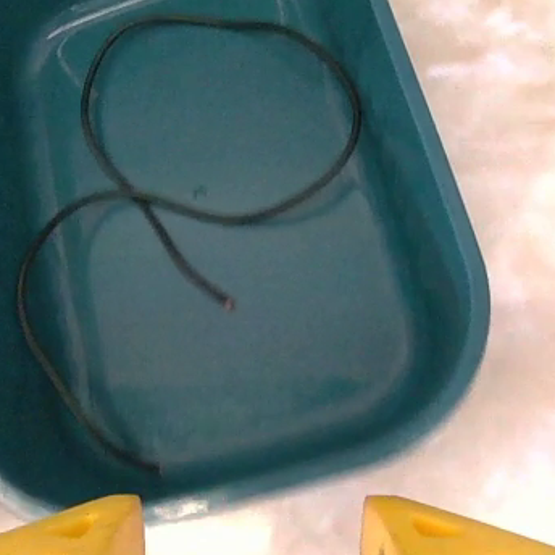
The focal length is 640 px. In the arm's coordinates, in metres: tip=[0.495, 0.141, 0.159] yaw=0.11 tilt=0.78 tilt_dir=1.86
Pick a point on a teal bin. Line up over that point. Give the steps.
Teal bin: at (350, 344)
Where the gripper would land: (321, 504)
Offset right in the image ~ 0.013 m
Offset up in the image ~ 0.057 m
Image right, in the arm's axes = (cos(yaw), sin(yaw)) = (cos(0.11), sin(0.11)) = (0.994, 0.110)
Image up, in the arm's axes = (-sin(yaw), cos(yaw)) = (-0.110, 0.994)
Move = offset right * image right + offset up * image up = 0.013 * (0.994, 0.110) + 0.057 * (-0.110, 0.994) = (0.007, 0.058) m
Goal = tip + move = (0.495, 0.141) + (0.007, 0.058) = (0.502, 0.199) m
Length of the move = sqrt(0.007**2 + 0.058**2) = 0.058 m
Already lined up (within 0.02 m)? 0.058 >= 0.02, so no
